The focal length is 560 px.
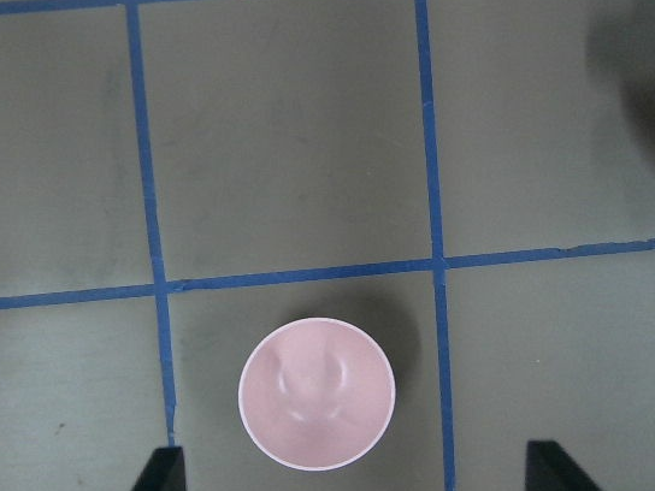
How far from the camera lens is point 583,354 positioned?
0.497 m

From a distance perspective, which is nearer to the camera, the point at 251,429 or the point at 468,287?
the point at 251,429

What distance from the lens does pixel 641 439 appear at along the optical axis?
1.658 feet

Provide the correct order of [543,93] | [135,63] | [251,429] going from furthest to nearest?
[543,93]
[135,63]
[251,429]

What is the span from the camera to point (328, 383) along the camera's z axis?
0.475m

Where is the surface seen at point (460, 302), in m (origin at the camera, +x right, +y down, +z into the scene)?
(0.115, 0.049, 0.486)

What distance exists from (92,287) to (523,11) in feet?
1.401

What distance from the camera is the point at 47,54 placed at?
44.5 centimetres

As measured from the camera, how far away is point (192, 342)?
468mm

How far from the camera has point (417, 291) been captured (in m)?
0.482

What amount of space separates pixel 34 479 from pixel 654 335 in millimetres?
552

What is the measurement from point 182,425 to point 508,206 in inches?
13.23

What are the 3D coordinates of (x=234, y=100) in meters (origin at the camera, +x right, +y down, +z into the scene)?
(-0.077, -0.119, 0.460)

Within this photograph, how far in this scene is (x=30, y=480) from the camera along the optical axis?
46.1 centimetres

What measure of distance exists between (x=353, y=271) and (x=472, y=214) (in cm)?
11.3

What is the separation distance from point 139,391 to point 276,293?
143 millimetres

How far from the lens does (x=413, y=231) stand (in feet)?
1.570

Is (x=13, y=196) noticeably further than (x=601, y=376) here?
No

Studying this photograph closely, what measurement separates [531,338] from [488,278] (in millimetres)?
66

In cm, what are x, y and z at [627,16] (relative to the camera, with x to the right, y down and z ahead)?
(25.4, -19.4, 48.3)

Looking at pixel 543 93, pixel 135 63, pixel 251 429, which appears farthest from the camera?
pixel 543 93

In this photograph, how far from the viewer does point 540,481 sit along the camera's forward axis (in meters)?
0.138
